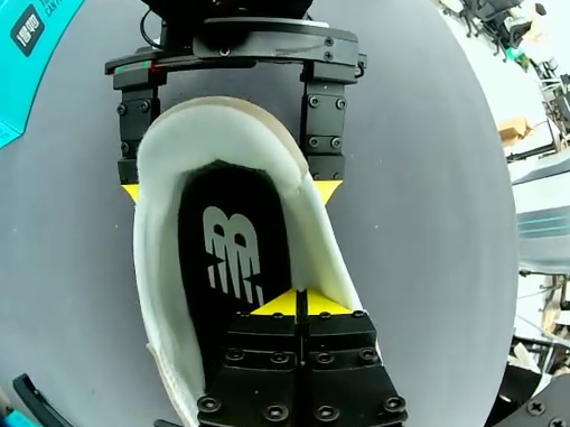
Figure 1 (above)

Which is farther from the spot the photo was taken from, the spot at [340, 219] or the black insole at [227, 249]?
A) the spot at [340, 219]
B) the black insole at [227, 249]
A) the spot at [340, 219]
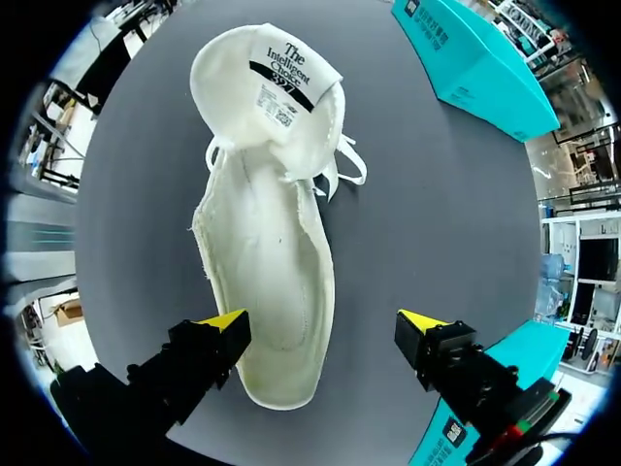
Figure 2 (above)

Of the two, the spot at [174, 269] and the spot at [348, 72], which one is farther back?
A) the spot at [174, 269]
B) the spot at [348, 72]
B) the spot at [348, 72]
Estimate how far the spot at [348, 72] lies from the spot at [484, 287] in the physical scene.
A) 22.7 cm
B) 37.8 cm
B) 37.8 cm
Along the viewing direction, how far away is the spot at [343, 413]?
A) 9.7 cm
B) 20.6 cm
B) 20.6 cm
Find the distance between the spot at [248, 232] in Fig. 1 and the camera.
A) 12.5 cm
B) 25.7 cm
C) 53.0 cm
A) 12.5 cm
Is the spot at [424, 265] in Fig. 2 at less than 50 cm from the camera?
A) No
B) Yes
B) Yes
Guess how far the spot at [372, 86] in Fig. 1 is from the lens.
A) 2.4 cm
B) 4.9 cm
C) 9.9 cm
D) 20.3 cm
D) 20.3 cm
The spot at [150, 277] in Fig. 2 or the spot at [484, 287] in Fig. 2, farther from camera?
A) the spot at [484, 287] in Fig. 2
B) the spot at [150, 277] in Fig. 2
A) the spot at [484, 287] in Fig. 2
